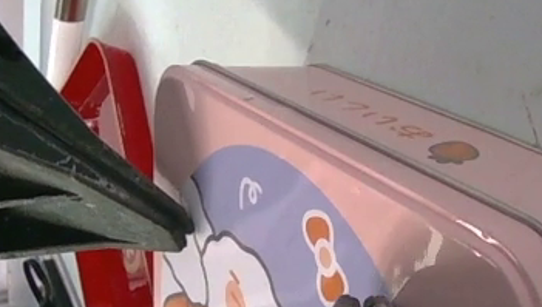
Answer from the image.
1. Between pixel <195, 118> and pixel <494, 276>, which is nearer the lens?
Pixel <494, 276> is closer to the camera.
2. In this image, is pixel <93, 141> over 54 centimeters away from the camera? Yes or no?
no
3. Tell me how far into the scene pixel <416, 304> sits, measured from the camera. A rough figure will do.
14 centimeters or so.
